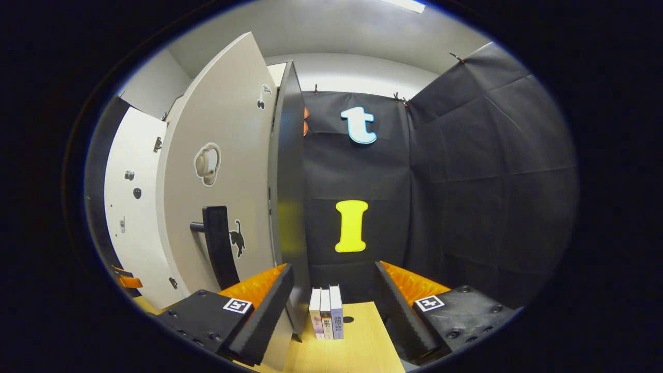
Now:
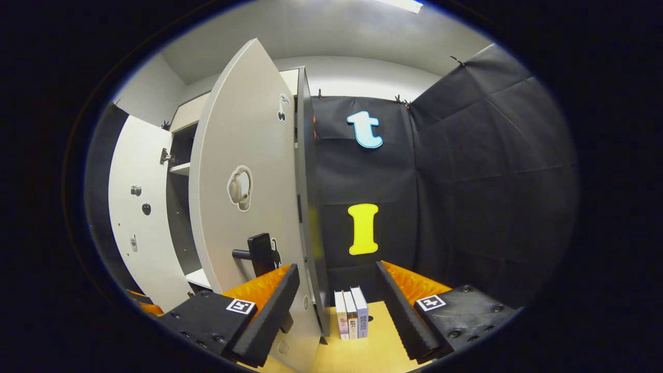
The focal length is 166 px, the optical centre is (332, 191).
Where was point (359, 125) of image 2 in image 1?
[353, 120]
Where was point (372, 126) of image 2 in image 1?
[366, 122]
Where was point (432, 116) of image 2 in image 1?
[429, 114]
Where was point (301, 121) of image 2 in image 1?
[279, 111]
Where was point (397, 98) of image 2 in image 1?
[395, 95]
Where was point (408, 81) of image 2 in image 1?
[408, 79]
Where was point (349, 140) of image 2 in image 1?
[342, 134]
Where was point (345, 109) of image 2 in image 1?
[340, 104]
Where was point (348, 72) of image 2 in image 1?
[348, 69]
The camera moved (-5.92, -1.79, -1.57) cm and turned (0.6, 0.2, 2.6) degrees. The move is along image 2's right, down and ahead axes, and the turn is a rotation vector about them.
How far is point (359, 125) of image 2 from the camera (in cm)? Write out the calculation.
Same point in image 1: (353, 120)
Lens distortion: too large to triangulate
Depth by eye ≈ 87.7 cm
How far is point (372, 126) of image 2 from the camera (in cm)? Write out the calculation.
Same point in image 1: (366, 122)
Lens distortion: too large to triangulate
Depth by eye ≈ 89.8 cm
